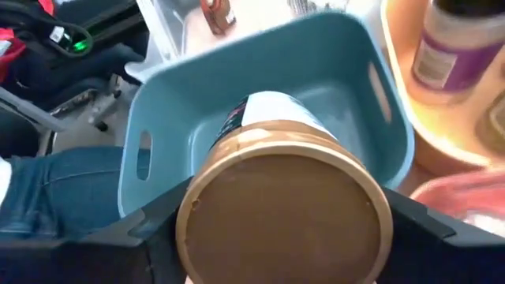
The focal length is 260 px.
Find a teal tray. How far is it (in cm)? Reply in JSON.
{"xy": [312, 59], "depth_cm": 23.6}
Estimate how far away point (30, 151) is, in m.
1.003
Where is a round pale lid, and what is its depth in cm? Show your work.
Location: (285, 223)
Edges: (177, 219), (390, 219)
Span in pixels = 390 - 177 = 213 px
True span: about 5.9 cm
Distance from the camera = focal length * true span / span in pixels = 260 * 5.9 / 213 = 7.2 cm
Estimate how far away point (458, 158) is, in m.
0.135
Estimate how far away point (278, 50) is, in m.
0.227
